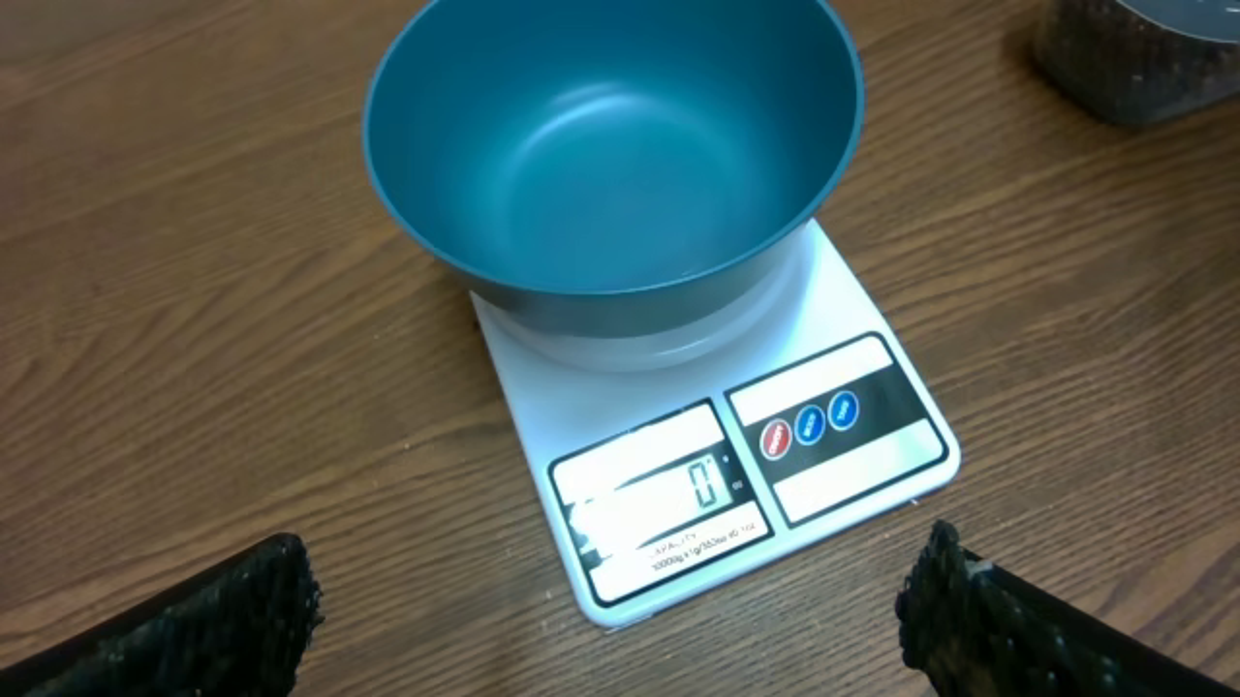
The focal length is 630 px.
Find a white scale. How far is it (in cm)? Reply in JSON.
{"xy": [729, 434], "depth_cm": 23.7}
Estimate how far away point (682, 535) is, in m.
0.22
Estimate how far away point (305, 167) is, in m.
0.35
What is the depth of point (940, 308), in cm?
27.4
